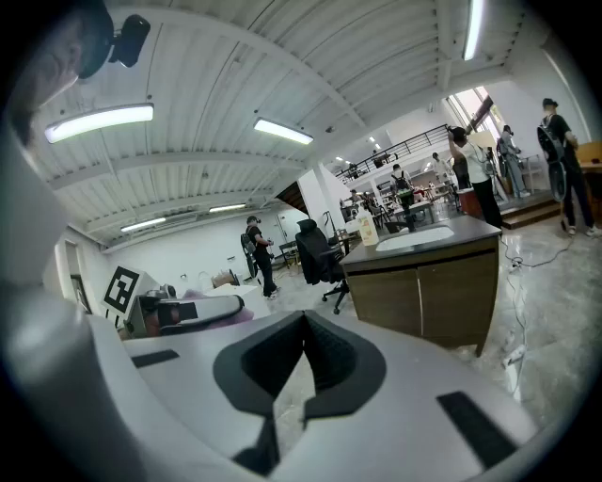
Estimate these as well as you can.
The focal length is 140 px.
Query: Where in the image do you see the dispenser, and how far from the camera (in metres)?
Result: <368, 230>, 0.92 m
